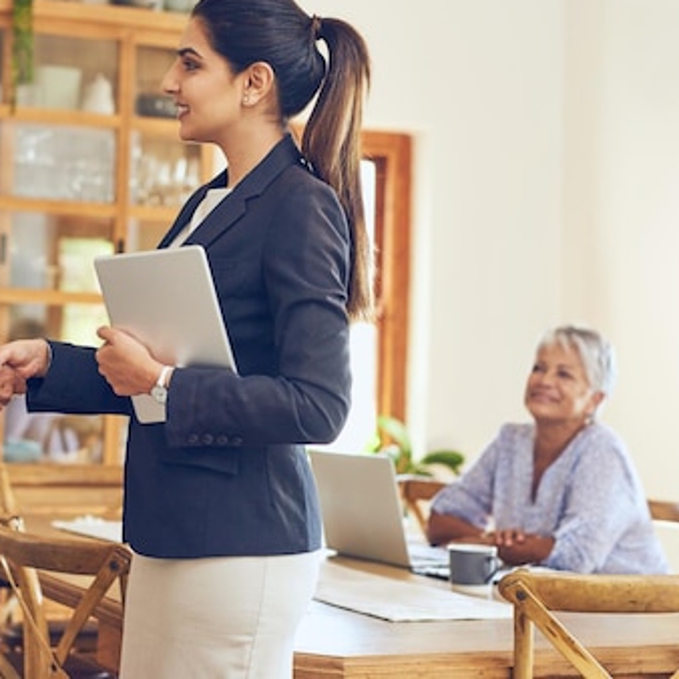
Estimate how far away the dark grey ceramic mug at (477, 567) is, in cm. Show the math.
Edges: (474, 544), (474, 595)
True size ≈ 9.6 cm
Size in pixels = 595 - 544 = 51 px
Focal length ≈ 1670 px
Distance from the camera = focal length × true size / size in pixels = 1670 × 9.6 / 51 = 314.4 cm
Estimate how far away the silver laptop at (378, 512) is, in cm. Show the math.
Edges: (309, 451), (448, 574)
True size ≈ 38.0 cm
Size in pixels = √((448 - 309)² + (574 - 451)²) = 186 px
Distance from the camera = focal length × true size / size in pixels = 1670 × 38.0 / 186 = 341.2 cm
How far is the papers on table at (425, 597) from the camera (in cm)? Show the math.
Edges: (320, 574), (510, 618)
True size ≈ 34.1 cm
Size in pixels = √((510 - 320)² + (618 - 574)²) = 195 px
Distance from the camera = focal length × true size / size in pixels = 1670 × 34.1 / 195 = 292.0 cm
